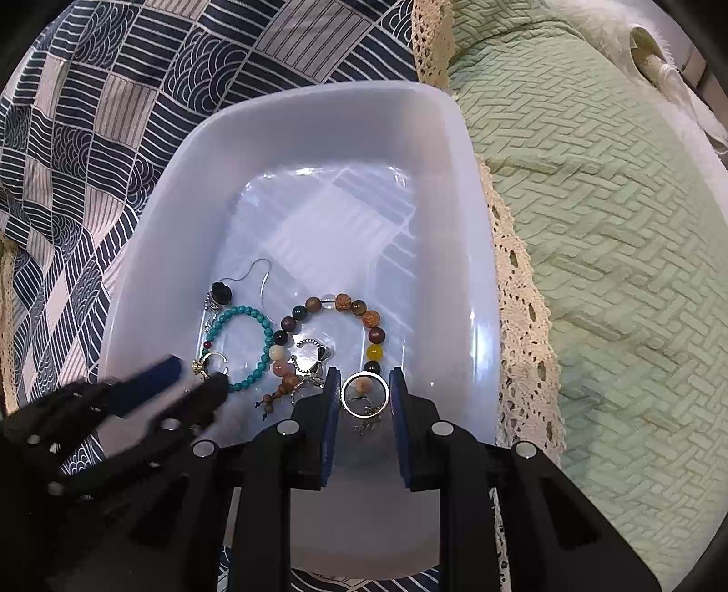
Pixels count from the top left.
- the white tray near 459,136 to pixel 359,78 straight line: 12.5 cm
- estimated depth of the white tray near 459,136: 12.7 cm
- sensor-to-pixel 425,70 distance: 15.4 cm
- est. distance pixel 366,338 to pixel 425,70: 20.3 cm
